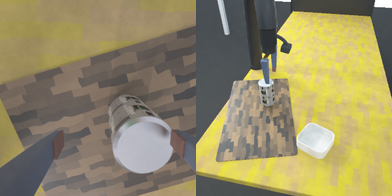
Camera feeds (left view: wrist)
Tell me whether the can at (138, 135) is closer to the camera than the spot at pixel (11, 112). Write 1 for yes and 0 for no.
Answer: 1
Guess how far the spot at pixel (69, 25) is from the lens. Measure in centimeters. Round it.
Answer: ~24 cm
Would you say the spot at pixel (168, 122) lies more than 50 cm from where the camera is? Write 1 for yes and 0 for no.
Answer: 0
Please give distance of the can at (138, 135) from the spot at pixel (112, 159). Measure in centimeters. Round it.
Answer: ~17 cm
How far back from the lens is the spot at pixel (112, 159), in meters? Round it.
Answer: ~0.29 m
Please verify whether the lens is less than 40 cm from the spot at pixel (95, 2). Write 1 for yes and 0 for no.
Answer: 1
